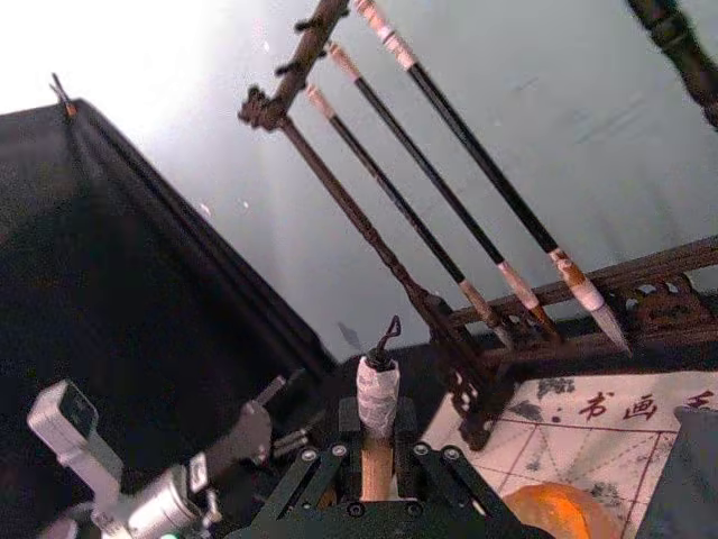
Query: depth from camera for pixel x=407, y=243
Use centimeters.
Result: 56.9 centimeters.
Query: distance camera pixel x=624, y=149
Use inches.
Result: 12.8 inches.
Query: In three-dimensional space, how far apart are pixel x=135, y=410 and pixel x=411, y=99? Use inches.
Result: 31.9 inches.
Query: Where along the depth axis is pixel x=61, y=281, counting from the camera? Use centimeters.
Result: 88.7 centimeters.
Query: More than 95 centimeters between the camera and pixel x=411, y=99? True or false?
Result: False.
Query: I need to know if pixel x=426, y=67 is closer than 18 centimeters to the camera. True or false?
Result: False.
